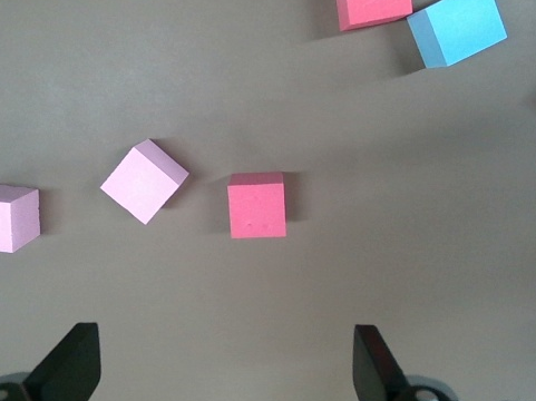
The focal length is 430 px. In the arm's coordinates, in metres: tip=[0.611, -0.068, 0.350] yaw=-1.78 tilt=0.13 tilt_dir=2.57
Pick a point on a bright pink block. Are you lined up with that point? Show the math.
Bright pink block: pixel (255, 193)
Where the gripper would land: (256, 186)
Gap right in the image ≈ -0.001 m
Gap up in the image ≈ -0.007 m
Image right, in the arm's axes = (cos(yaw), sin(yaw)) = (cos(-1.78), sin(-1.78)) = (-0.208, -0.978)
Image up, in the arm's axes = (-sin(yaw), cos(yaw)) = (0.978, -0.208)
Move = gap right * image right + gap up * image up = -0.001 * (-0.208, -0.978) + (-0.007) * (0.978, -0.208) = (-0.007, 0.002) m
Target = tip + move = (0.611, -0.068) + (-0.007, 0.002) = (0.604, -0.066) m
Length of the move = sqrt((-0.007)^2 + 0.002^2) = 0.007 m
Lined up (within 0.02 m)? 0.007 < 0.02, so yes
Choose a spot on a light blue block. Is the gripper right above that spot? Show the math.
Light blue block: pixel (458, 26)
Where the gripper would land: (256, 186)
Gap right in the image ≈ 0.195 m
Gap up in the image ≈ 0.157 m
Image right, in the arm's axes = (cos(yaw), sin(yaw)) = (cos(-1.78), sin(-1.78)) = (-0.208, -0.978)
Image up, in the arm's axes = (-sin(yaw), cos(yaw)) = (0.978, -0.208)
Move = gap right * image right + gap up * image up = 0.195 * (-0.208, -0.978) + 0.157 * (0.978, -0.208) = (0.113, -0.223) m
Target = tip + move = (0.611, -0.068) + (0.113, -0.223) = (0.724, -0.291) m
Length of the move = sqrt(0.113^2 + (-0.223)^2) = 0.250 m
Lined up (within 0.02 m)? 0.250 >= 0.02, so no
